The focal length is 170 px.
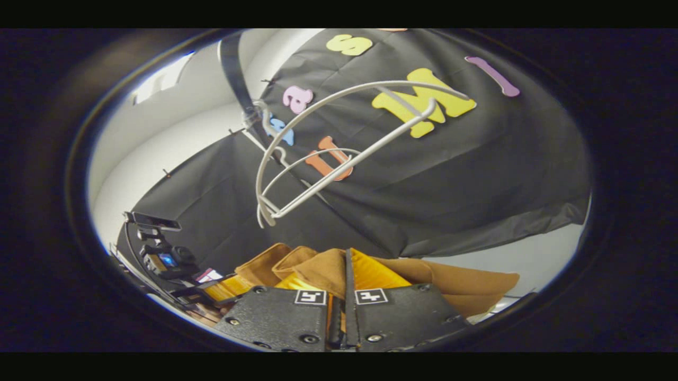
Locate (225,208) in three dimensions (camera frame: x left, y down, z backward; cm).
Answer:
(86.6, 1.3, -120.1)

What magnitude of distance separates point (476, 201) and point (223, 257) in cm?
188.7

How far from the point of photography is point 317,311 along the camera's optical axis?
0.212ft

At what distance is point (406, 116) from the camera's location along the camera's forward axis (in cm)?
66.8

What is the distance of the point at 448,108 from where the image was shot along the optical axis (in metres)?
0.503

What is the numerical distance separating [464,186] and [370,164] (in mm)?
619

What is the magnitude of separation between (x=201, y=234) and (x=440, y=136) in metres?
1.854

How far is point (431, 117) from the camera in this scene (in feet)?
1.968

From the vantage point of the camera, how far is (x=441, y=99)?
0.485 meters

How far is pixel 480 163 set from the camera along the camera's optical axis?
0.601 meters

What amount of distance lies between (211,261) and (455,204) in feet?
6.126

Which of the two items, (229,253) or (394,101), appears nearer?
(394,101)

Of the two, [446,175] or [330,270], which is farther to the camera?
[446,175]

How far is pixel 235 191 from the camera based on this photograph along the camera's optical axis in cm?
113.3

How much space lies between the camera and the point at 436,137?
67.2 centimetres

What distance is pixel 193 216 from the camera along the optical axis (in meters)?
1.176

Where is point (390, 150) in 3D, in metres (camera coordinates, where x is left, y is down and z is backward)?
(-0.319, -0.371, -0.913)

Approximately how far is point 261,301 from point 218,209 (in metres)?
1.459

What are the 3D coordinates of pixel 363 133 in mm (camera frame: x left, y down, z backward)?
(-170, -487, -917)

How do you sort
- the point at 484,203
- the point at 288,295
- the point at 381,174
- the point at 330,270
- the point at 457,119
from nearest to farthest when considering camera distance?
the point at 288,295 < the point at 330,270 < the point at 457,119 < the point at 484,203 < the point at 381,174

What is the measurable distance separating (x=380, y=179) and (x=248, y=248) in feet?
4.039

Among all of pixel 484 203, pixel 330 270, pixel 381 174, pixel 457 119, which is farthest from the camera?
pixel 381 174

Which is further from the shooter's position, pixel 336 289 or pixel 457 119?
pixel 457 119
